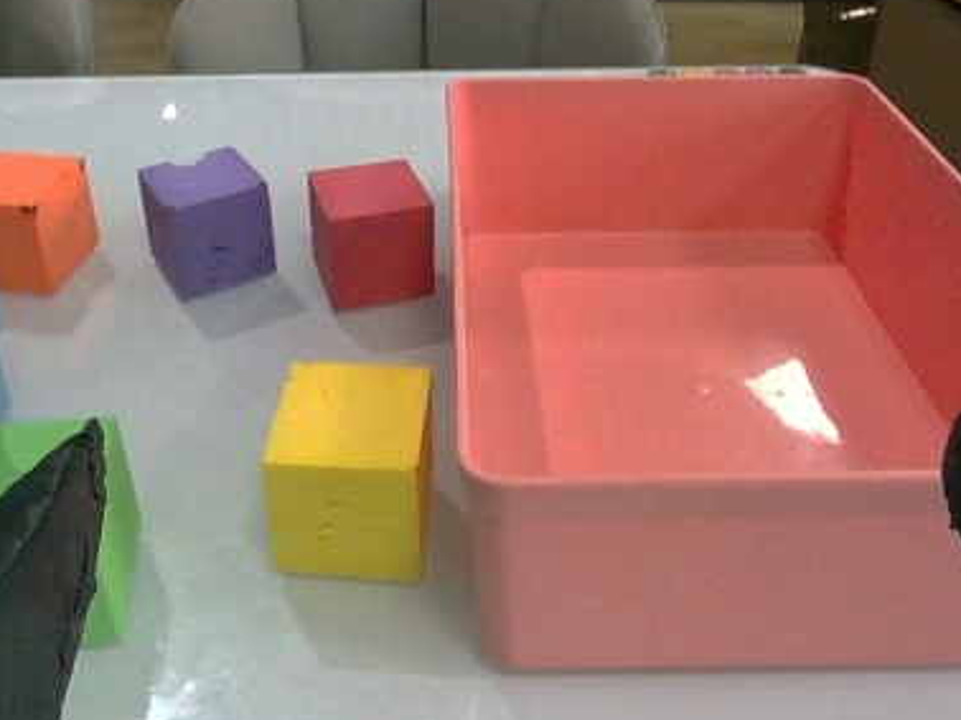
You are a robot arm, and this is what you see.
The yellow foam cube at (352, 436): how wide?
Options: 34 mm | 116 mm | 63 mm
63 mm
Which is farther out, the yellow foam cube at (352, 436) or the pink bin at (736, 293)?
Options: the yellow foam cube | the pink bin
the pink bin
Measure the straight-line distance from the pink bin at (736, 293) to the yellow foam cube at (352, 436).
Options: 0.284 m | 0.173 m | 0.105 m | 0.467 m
0.284 m
